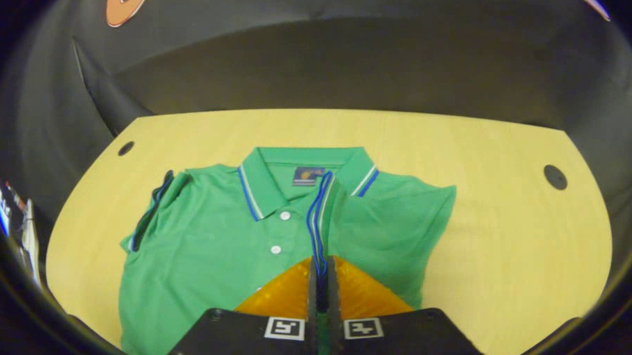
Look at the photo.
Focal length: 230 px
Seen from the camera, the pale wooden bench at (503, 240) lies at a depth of 174 millimeters.
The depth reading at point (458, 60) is 221 millimeters.
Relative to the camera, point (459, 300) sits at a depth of 146 millimeters.
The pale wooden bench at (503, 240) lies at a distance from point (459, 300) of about 94 millimeters.
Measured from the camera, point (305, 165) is 286 millimeters away.
